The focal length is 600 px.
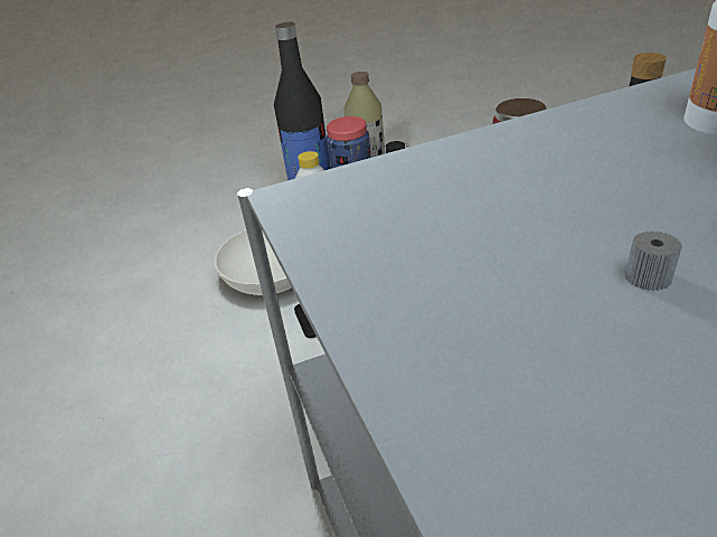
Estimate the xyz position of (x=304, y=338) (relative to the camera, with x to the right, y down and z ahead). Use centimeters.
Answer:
(-7.1, 9.3, 78.2)

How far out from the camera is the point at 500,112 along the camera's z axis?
100.7 centimetres

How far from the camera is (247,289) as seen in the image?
2.680 feet

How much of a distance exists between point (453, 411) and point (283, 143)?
79.6 centimetres

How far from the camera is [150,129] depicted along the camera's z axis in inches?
55.92

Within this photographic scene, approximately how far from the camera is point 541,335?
266 millimetres

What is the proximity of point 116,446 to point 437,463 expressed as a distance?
55.6cm

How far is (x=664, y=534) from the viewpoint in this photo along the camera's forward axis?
7.49 inches

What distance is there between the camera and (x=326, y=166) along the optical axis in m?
1.00

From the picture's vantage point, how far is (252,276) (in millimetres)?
896

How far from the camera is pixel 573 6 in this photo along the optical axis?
1859 mm

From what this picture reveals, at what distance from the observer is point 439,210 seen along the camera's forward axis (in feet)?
1.17

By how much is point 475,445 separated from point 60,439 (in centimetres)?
61.8

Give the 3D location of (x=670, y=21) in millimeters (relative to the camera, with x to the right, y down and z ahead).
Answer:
(833, -658, 1648)

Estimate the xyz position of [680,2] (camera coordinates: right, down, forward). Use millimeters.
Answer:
(923, -761, 1772)
